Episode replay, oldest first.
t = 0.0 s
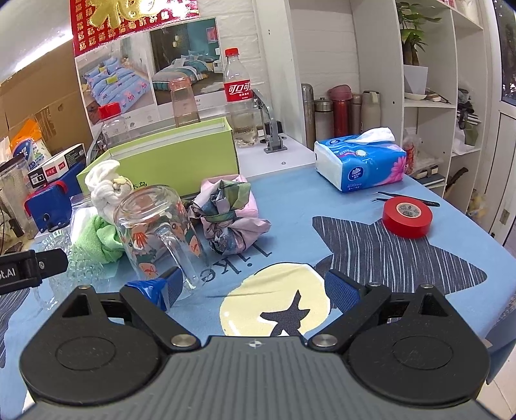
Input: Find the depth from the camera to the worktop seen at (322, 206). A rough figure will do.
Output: Approximately 321 millimetres
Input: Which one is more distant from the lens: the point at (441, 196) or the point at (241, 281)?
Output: The point at (441, 196)
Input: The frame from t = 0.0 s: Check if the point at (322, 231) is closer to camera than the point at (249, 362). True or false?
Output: False
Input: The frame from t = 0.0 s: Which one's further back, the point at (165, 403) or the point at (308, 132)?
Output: The point at (308, 132)
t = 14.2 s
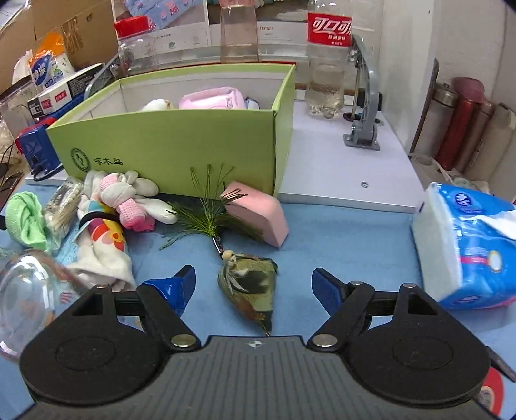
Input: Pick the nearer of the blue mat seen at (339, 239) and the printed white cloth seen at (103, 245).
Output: The printed white cloth
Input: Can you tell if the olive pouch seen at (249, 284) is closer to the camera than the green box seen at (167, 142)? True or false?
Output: True
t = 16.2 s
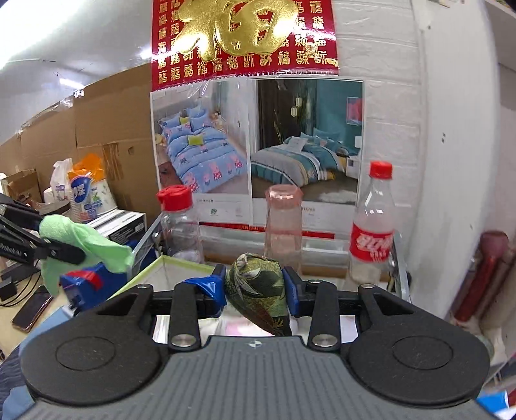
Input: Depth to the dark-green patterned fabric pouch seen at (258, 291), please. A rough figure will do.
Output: Approximately 108 millimetres
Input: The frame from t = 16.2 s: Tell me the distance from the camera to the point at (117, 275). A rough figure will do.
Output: Approximately 378 millimetres
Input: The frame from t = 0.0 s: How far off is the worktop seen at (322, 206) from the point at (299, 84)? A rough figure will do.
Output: Approximately 285 millimetres
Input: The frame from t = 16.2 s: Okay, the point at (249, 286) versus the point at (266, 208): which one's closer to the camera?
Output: The point at (249, 286)
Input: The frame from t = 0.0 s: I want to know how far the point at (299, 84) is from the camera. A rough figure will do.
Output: Approximately 445 millimetres
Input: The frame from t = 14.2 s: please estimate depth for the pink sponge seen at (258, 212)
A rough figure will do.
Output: Approximately 171 millimetres
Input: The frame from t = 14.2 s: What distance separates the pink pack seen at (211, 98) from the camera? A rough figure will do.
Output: Approximately 231 millimetres
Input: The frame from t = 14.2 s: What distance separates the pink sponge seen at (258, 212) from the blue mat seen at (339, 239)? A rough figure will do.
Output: Approximately 76 millimetres
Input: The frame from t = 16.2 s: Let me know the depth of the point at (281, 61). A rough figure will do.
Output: Approximately 341 millimetres
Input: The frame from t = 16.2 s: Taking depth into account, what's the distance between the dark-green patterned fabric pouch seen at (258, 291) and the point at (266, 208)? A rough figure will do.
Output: Approximately 339 millimetres
